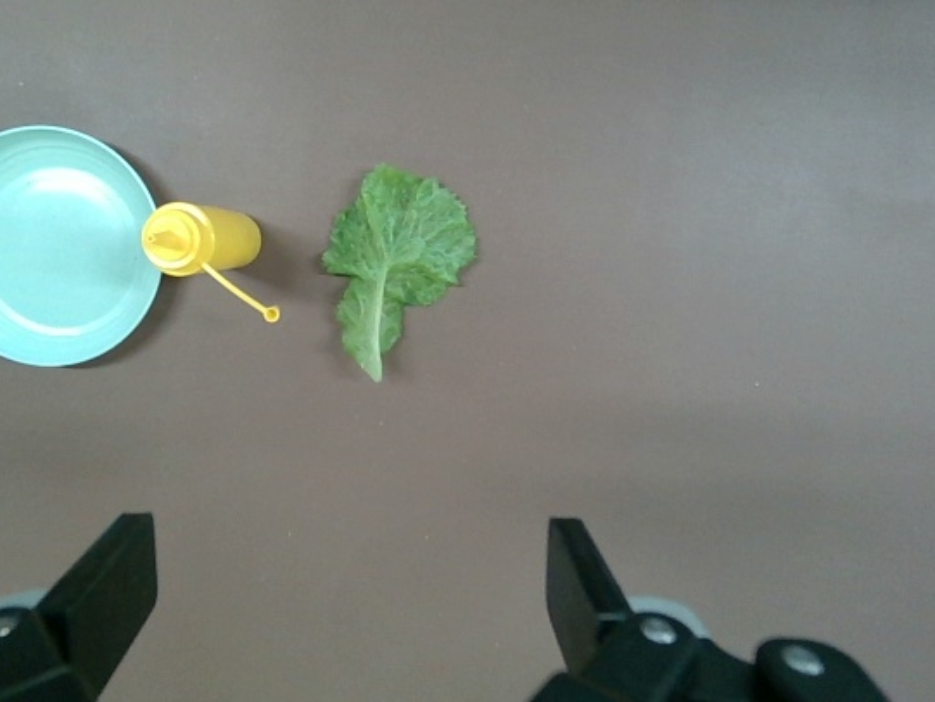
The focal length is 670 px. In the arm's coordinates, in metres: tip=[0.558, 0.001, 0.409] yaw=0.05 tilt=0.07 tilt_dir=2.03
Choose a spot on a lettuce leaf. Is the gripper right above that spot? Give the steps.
Lettuce leaf: at (403, 242)
Spot straight below the gripper: (397, 335)
Error right in the picture ~ 0.006 m
Error up in the picture ~ 0.077 m
Picture right, in the arm's axes = (cos(yaw), sin(yaw)) = (cos(0.05), sin(0.05)) = (0.999, 0.050)
Picture up, in the arm's axes = (-sin(yaw), cos(yaw)) = (-0.050, 0.999)
Move = error right * picture right + error up * picture up = 0.006 * (0.999, 0.050) + 0.077 * (-0.050, 0.999) = (0.002, 0.077) m
New position = tip + move = (0.558, 0.001) + (0.002, 0.077) = (0.560, 0.078) m
Length of the move = sqrt(0.002**2 + 0.077**2) = 0.077 m
Lined up (within 0.02 m)? 0.077 >= 0.02, so no
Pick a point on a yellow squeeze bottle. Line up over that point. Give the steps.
Yellow squeeze bottle: at (187, 239)
Spot straight below the gripper: (397, 335)
Error right in the picture ~ -0.127 m
Error up in the picture ~ 0.079 m
Picture right, in the arm's axes = (cos(yaw), sin(yaw)) = (cos(0.05), sin(0.05)) = (0.999, 0.050)
Picture up, in the arm's axes = (-sin(yaw), cos(yaw)) = (-0.050, 0.999)
Move = error right * picture right + error up * picture up = -0.127 * (0.999, 0.050) + 0.079 * (-0.050, 0.999) = (-0.131, 0.073) m
New position = tip + move = (0.558, 0.001) + (-0.131, 0.073) = (0.427, 0.074) m
Length of the move = sqrt((-0.131)**2 + 0.073**2) = 0.150 m
Lined up before moving (within 0.02 m)? 0.150 >= 0.02, so no
